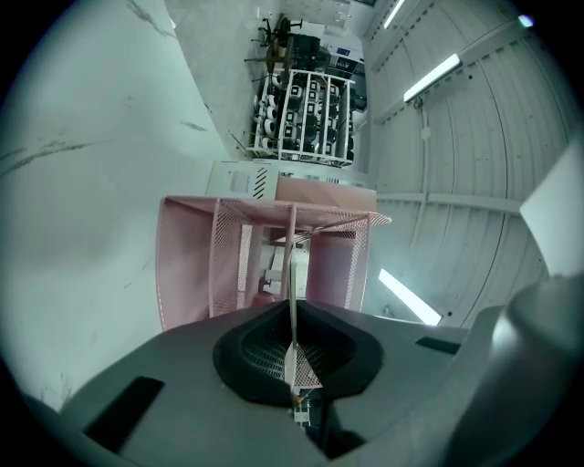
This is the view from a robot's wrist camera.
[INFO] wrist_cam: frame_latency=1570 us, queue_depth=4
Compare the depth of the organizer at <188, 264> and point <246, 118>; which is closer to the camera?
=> The organizer at <188, 264>, it seems.
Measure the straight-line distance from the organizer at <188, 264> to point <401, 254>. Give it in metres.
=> My estimate is 2.70 meters.
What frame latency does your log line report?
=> 1570 us
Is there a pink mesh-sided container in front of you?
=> Yes, there is.
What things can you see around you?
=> A pink mesh organizer, a white marbled surface, a white rack, ceiling lights and your gripper
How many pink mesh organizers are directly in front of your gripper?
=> There is one pink mesh organizer in front of my gripper.
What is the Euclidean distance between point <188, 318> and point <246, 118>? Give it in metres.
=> Straight line: 2.70 meters.
